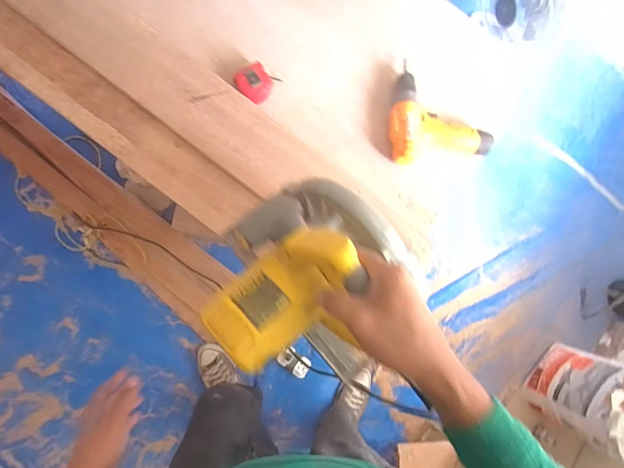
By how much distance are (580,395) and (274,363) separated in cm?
97.5

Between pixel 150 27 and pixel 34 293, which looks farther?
pixel 34 293

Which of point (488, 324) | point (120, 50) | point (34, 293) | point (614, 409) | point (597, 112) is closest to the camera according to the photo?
point (120, 50)

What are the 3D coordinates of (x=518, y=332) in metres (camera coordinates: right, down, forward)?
(0.773, 0.371, 1.434)

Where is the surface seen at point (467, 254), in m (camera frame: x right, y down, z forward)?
(0.605, 0.079, 1.490)

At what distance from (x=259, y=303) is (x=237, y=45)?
546mm

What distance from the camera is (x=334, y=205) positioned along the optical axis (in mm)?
470

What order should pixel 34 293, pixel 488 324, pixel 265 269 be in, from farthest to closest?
pixel 488 324
pixel 34 293
pixel 265 269

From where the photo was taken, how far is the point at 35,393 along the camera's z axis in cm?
121.0

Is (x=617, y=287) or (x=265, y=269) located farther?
(x=617, y=287)

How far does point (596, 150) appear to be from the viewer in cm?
163.2

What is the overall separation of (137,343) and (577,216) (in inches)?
67.50

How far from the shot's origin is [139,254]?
127.7 cm

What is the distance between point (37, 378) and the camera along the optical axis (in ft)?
3.954

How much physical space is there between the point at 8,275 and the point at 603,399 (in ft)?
6.068

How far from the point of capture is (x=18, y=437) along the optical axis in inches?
46.69

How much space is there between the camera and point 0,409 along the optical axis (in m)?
1.193

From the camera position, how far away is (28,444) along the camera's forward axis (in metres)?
1.198

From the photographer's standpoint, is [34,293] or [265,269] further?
[34,293]

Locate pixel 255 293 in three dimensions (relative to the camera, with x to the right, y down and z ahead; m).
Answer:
(-0.064, 0.068, 0.438)

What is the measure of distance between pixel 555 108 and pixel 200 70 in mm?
1576

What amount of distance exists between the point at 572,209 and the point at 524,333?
1.769 feet

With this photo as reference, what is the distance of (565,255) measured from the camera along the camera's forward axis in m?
1.500
